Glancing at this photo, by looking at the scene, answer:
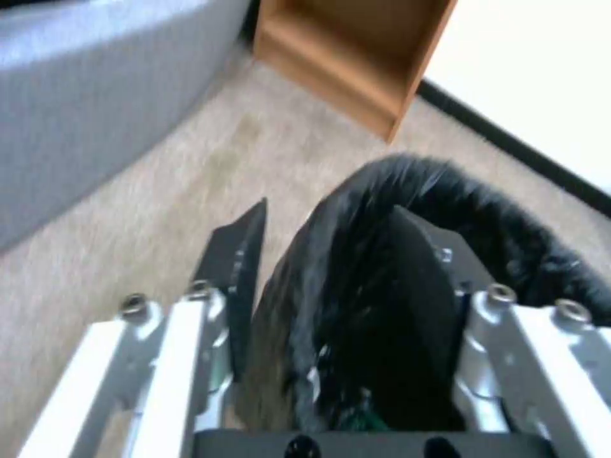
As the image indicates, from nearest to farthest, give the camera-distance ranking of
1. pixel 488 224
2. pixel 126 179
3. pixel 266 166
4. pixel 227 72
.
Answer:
pixel 488 224 < pixel 126 179 < pixel 266 166 < pixel 227 72

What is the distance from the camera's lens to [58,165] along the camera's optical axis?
363 millimetres

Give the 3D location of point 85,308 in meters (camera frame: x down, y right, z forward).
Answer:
(0.070, -0.260, 0.366)

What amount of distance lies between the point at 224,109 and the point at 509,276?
1.843 ft

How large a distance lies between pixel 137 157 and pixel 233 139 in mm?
181

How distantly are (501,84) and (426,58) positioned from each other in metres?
0.430

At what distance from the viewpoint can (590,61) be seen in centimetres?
86.5

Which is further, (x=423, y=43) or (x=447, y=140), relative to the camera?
(x=447, y=140)

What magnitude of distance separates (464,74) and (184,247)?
921 millimetres

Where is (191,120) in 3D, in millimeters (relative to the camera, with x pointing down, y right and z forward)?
(-154, -215, 587)

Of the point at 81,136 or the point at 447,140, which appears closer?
the point at 81,136

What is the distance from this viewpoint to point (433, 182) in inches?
8.68

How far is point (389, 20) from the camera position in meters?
0.896

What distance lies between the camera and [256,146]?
628 mm

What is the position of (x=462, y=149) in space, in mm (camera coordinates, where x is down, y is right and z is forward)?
(-180, 467, 932)

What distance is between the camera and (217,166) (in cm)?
56.1

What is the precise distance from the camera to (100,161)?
16.55 inches

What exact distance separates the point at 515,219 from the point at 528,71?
91.1 cm

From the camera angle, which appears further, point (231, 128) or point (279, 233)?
point (231, 128)

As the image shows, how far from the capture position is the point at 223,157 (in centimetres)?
57.8

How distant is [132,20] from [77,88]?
8.7 cm

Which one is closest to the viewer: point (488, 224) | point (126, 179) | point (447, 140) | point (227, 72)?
point (488, 224)

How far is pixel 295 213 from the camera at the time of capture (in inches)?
22.26
